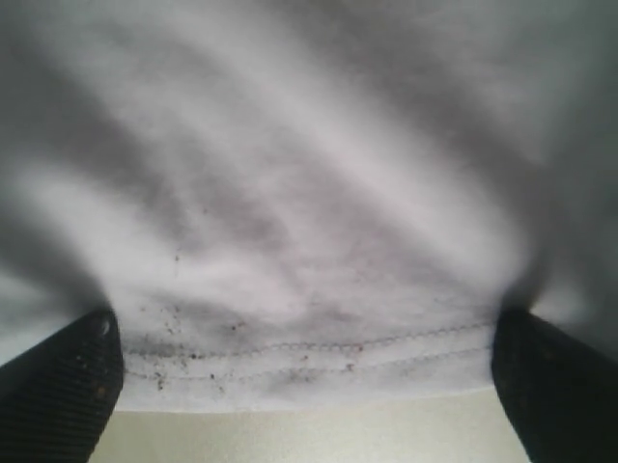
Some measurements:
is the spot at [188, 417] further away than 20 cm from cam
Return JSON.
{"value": false}

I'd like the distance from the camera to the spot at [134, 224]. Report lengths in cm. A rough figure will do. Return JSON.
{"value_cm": 11}

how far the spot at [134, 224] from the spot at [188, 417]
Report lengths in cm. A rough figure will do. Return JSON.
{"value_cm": 6}

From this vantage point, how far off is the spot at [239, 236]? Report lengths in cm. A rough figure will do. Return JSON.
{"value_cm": 11}

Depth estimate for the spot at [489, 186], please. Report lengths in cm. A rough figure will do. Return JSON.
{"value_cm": 10}

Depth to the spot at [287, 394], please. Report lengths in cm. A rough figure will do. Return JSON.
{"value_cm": 12}

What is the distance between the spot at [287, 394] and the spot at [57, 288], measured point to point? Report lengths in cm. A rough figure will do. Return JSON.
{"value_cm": 6}

